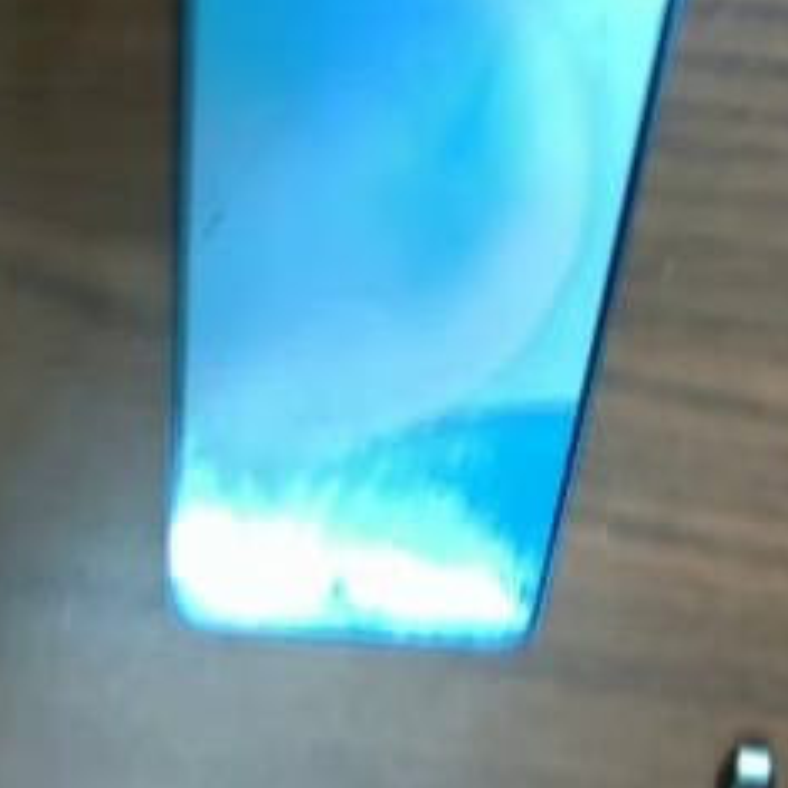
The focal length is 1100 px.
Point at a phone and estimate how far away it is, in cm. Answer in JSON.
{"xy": [427, 15], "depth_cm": 16.3}
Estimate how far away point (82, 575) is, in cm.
22.3
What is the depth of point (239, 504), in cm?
20.7
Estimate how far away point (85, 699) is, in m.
0.240
